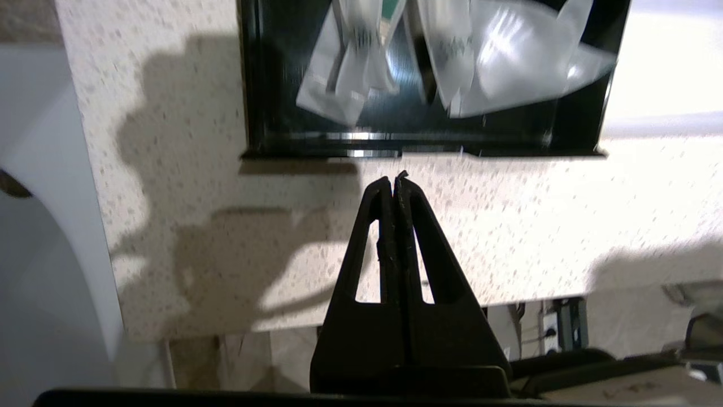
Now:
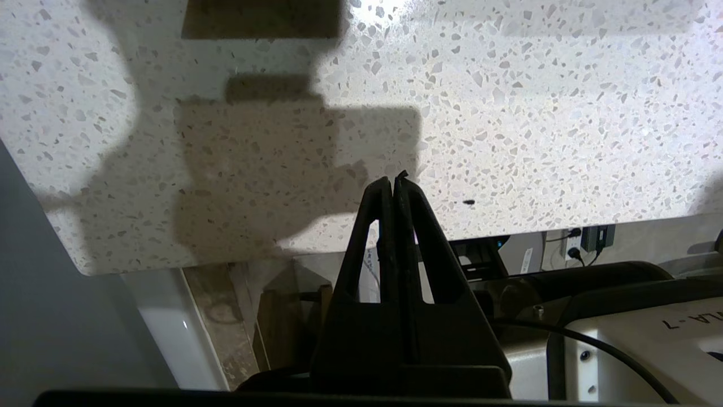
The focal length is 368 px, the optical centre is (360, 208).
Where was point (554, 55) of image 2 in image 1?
[470, 184]
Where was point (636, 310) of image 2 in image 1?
[582, 384]
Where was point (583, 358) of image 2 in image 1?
out of view
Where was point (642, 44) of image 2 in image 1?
[523, 178]
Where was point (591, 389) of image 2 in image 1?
out of view
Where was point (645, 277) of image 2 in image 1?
[594, 359]
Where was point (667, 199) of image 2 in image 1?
[569, 280]
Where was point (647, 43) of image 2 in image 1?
[526, 178]
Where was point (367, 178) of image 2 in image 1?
hidden
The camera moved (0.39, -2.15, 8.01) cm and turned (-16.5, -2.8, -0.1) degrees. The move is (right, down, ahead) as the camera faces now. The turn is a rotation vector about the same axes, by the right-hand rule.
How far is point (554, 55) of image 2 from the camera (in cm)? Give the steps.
In image 1: (470, 184)
Lens distortion: small
With the camera's turn undone = (470, 184) rotated by (16.5, 2.8, 0.1) degrees = (498, 71)
Parallax in x = 498 - 554 = -56 px
Pixels from centre = 498 - 360 = 138 px
Depth = (focal length × move right - pixels from centre × move ahead) / parallax = (368 × 0.39 - 138 × 8.01) / (-56) = (143.52 - 1105.38) / (-56) = -961.86 / (-56) = 17.2 cm
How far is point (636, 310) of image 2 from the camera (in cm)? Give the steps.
In image 1: (582, 384)
Lens distortion: small
With the camera's turn undone = (582, 384) rotated by (16.5, 2.8, 0.1) degrees = (586, 270)
Parallax in x = 586 - 636 = -50 px
Pixels from centre = 586 - 360 = 226 px
Depth = (focal length × move right - pixels from centre × move ahead) / parallax = (368 × 0.39 - 226 × 8.01) / (-50) = (143.52 - 1810.26) / (-50) = -1666.74 / (-50) = 33.3 cm
